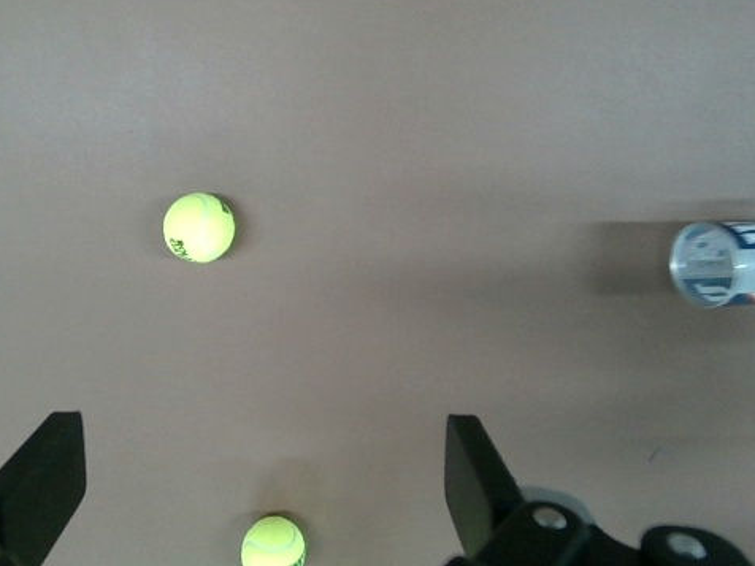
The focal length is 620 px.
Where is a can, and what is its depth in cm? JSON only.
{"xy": [727, 262], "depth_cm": 58.6}
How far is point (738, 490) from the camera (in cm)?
66.5
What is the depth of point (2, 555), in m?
0.098
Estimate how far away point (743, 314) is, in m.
0.640
